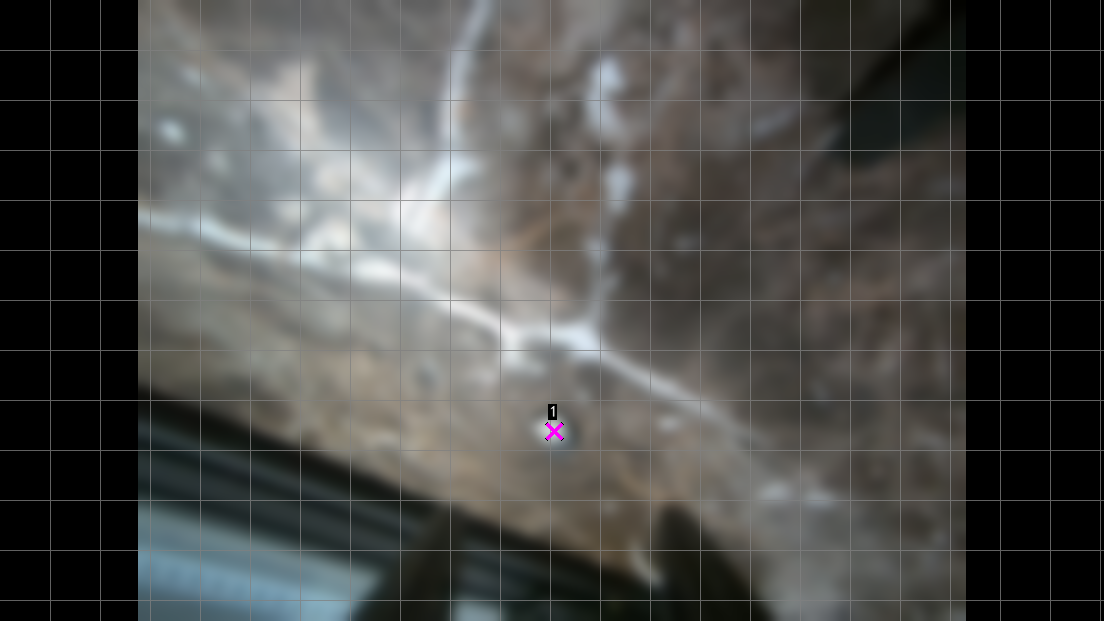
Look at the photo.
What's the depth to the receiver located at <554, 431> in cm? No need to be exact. around 15 cm
